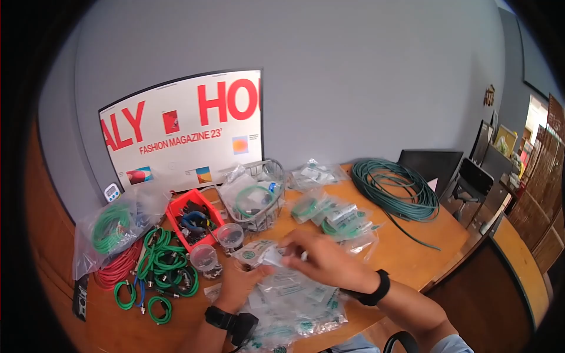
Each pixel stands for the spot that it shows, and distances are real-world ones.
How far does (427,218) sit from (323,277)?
547 millimetres

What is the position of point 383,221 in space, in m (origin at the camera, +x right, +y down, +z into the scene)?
(0.263, 0.105, 0.526)

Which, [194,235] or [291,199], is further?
[291,199]

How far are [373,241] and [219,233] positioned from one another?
40.3 cm

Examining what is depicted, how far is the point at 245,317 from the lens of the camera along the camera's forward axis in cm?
26.0

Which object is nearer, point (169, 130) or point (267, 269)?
point (267, 269)

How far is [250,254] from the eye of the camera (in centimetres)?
30.4

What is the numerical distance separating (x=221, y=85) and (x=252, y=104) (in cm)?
11.7

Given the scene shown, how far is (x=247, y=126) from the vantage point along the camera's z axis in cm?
53.7

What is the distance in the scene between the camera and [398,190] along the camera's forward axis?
2.248 ft

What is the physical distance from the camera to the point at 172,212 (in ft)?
1.347

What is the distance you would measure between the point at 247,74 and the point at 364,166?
59.2 centimetres

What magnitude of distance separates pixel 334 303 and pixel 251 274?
0.607 feet

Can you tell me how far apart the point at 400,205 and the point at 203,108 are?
2.389ft

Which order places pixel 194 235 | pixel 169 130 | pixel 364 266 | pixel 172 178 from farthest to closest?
1. pixel 172 178
2. pixel 169 130
3. pixel 194 235
4. pixel 364 266

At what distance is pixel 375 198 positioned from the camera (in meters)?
0.605

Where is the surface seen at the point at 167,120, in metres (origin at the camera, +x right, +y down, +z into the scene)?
(-0.398, -0.203, 0.408)

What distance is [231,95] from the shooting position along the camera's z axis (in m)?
0.459

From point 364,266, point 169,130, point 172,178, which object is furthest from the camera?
point 172,178

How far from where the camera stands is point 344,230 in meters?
0.426

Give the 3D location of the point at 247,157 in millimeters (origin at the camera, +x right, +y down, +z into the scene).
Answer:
(-181, -104, 597)

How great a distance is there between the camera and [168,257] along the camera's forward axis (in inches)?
12.64
